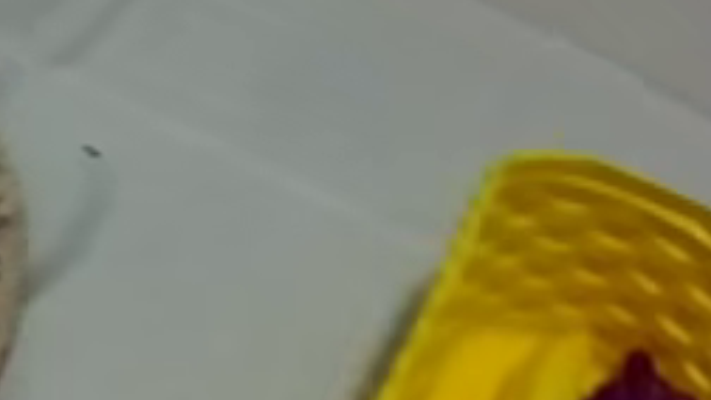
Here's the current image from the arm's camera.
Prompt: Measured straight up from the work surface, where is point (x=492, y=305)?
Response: Roughly 22 millimetres

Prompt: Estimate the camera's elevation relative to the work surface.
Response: Roughly 382 millimetres

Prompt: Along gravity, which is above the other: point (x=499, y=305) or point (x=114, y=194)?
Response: Point (x=499, y=305)

